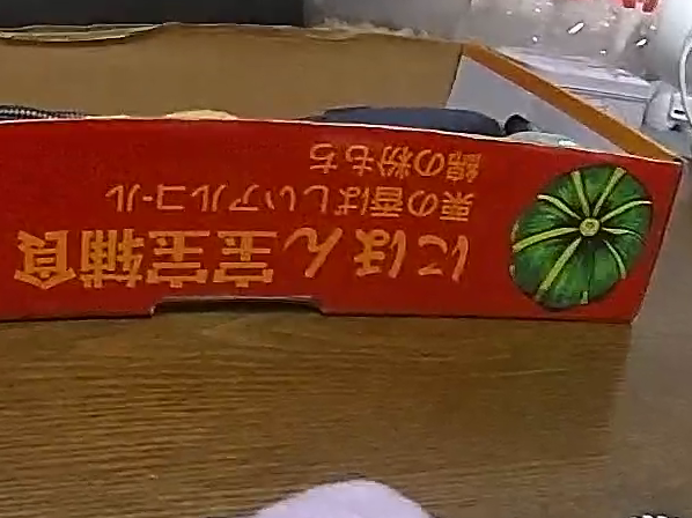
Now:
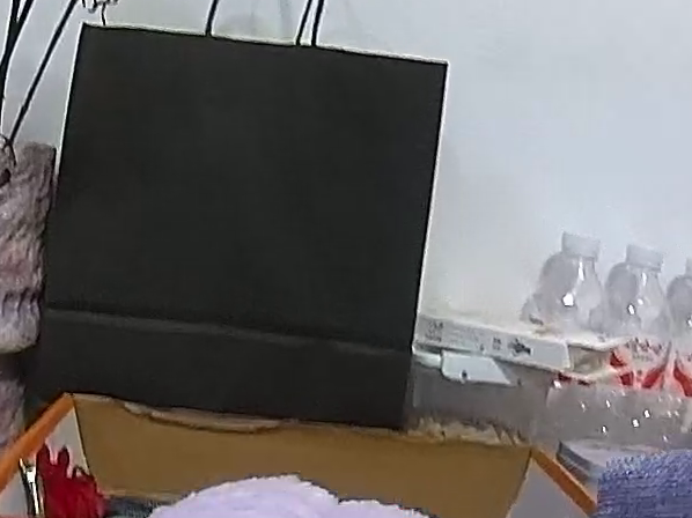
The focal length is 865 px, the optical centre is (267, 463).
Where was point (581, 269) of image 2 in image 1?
out of view
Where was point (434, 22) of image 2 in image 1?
out of view
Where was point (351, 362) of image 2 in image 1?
out of view
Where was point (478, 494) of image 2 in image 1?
[402, 97]
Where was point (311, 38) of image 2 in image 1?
out of view
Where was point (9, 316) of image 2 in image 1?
out of view
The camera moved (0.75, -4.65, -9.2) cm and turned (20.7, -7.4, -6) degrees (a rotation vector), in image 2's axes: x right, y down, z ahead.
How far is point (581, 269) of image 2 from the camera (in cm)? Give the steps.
Same point in image 1: out of view, so can't triangulate
Estimated depth ≈ 65.7 cm
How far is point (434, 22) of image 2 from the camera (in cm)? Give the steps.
Same point in image 1: out of view, so can't triangulate
Estimated depth ≈ 61.7 cm
